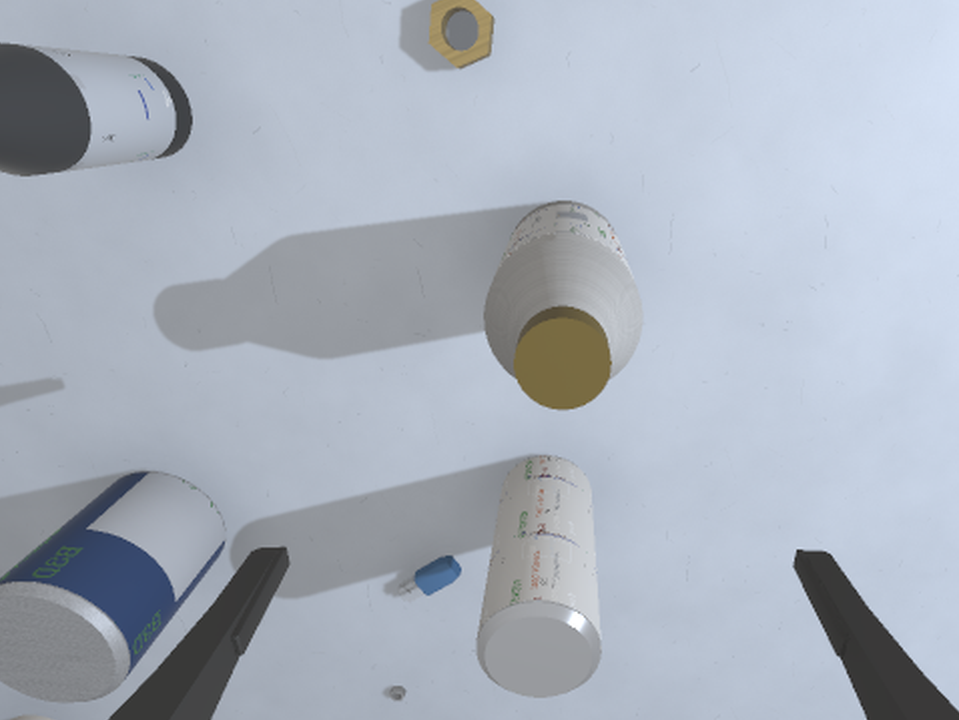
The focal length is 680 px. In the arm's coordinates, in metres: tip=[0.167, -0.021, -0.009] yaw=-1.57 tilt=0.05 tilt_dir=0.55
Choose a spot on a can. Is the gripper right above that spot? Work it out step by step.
Can: at (542, 582)
Going straight down, the gripper lands at: (551, 392)
Offset right in the image: about -0.003 m
Offset up in the image: about -0.101 m
Image right, in the arm's axes = (cos(yaw), sin(yaw)) = (cos(-1.57), sin(-1.57)) = (0.001, -1.000)
Image up, in the arm's axes = (-sin(yaw), cos(yaw)) = (1.000, 0.001)
Move = offset right * image right + offset up * image up = -0.003 * (0.001, -1.000) + (-0.101) * (1.000, 0.001) = (-0.101, 0.003) m
Goal = tip + move = (0.167, -0.021) + (-0.101, 0.003) = (0.066, -0.018) m
Distance to move = sqrt((-0.101)^2 + 0.003^2) = 0.101 m
Lined up (within 0.02 m)? 0.101 >= 0.02, so no
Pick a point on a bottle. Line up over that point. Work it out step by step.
Bottle: at (562, 297)
Going straight down, the gripper lands at: (551, 392)
Offset right in the image: about 0.003 m
Offset up in the image: about 0.025 m
Image right, in the arm's axes = (cos(yaw), sin(yaw)) = (cos(-1.57), sin(-1.57)) = (0.001, -1.000)
Image up, in the arm's axes = (-sin(yaw), cos(yaw)) = (1.000, 0.001)
Move = offset right * image right + offset up * image up = 0.003 * (0.001, -1.000) + 0.025 * (1.000, 0.001) = (0.025, -0.003) m
Goal = tip + move = (0.167, -0.021) + (0.025, -0.003) = (0.192, -0.024) m
Distance to move = sqrt(0.025^2 + (-0.003)^2) = 0.025 m
Lined up already (within 0.02 m)? 0.025 >= 0.02, so no
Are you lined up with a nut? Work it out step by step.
Nut: at (440, 23)
Going straight down, the gripper lands at: (551, 392)
Offset right in the image: about -0.051 m
Offset up in the image: about 0.112 m
Image right, in the arm's axes = (cos(yaw), sin(yaw)) = (cos(-1.57), sin(-1.57)) = (0.001, -1.000)
Image up, in the arm's axes = (-sin(yaw), cos(yaw)) = (1.000, 0.001)
Move = offset right * image right + offset up * image up = -0.051 * (0.001, -1.000) + 0.112 * (1.000, 0.001) = (0.112, 0.051) m
Goal = tip + move = (0.167, -0.021) + (0.112, 0.051) = (0.279, 0.030) m
Distance to move = sqrt(0.112^2 + 0.051^2) = 0.123 m
Lined up (within 0.02 m)? 0.123 >= 0.02, so no
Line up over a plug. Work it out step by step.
Plug: at (430, 578)
Going straight down, the gripper lands at: (551, 392)
Offset right in the image: about -0.075 m
Offset up in the image: about -0.183 m
Image right, in the arm's axes = (cos(yaw), sin(yaw)) = (cos(-1.57), sin(-1.57)) = (0.001, -1.000)
Image up, in the arm's axes = (-sin(yaw), cos(yaw)) = (1.000, 0.001)
Move = offset right * image right + offset up * image up = -0.075 * (0.001, -1.000) + (-0.183) * (1.000, 0.001) = (-0.183, 0.075) m
Goal = tip + move = (0.167, -0.021) + (-0.183, 0.075) = (-0.016, 0.054) m
Distance to move = sqrt((-0.183)^2 + 0.075^2) = 0.198 m
Lined up already (within 0.02 m)? 0.198 >= 0.02, so no
